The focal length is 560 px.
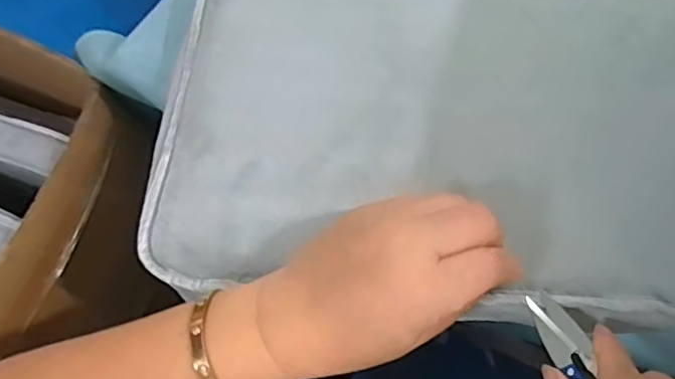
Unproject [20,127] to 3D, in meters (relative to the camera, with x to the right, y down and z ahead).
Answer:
(-0.286, -0.054, 0.575)

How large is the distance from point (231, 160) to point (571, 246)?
0.700ft

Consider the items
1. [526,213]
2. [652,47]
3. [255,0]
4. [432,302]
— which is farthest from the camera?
[255,0]

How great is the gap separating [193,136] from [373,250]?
180 millimetres

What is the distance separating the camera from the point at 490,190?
329mm

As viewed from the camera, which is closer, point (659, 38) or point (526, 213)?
point (526, 213)

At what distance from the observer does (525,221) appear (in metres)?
0.31

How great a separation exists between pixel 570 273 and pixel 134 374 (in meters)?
0.23

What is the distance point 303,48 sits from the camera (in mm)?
387

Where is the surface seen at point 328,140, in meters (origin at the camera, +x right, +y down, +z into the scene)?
(-0.004, -0.030, 0.360)

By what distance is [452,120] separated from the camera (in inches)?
14.02

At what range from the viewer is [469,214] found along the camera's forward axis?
26.3cm

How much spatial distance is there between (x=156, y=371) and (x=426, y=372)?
2.439 feet

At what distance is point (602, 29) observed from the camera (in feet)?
1.20

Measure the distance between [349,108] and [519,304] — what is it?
0.544 ft

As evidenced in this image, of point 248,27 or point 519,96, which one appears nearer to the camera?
point 519,96

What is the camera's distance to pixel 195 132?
381 mm

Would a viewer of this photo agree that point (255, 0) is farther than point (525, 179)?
Yes

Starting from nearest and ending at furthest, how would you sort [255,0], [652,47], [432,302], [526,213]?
1. [432,302]
2. [526,213]
3. [652,47]
4. [255,0]

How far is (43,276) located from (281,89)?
0.27 m

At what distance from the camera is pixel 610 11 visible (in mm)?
370

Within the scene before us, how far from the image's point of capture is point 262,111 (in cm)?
37.3

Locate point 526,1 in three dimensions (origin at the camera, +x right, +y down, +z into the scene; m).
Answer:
(0.134, -0.131, 0.387)
